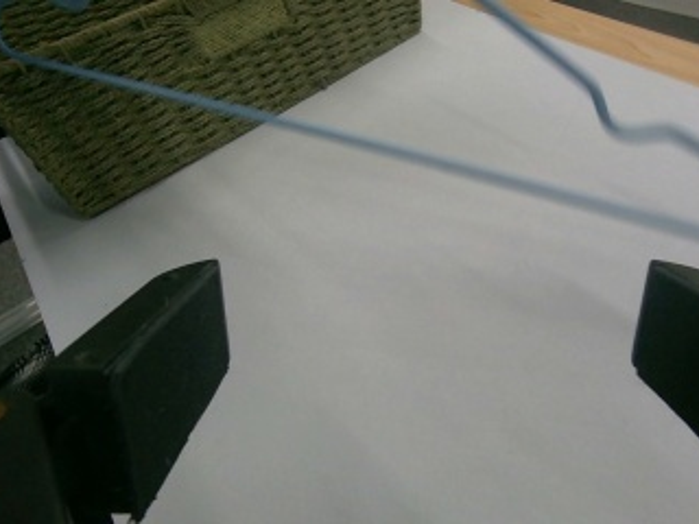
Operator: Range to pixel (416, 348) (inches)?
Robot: Approximately 10.6 inches.
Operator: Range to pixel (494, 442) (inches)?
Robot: Approximately 9.0 inches.
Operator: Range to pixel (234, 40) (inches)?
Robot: Approximately 15.2 inches.
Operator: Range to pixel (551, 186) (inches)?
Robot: Approximately 12.9 inches.
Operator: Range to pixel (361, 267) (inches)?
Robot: Approximately 12.4 inches.
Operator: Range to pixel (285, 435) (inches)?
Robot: Approximately 10.0 inches.
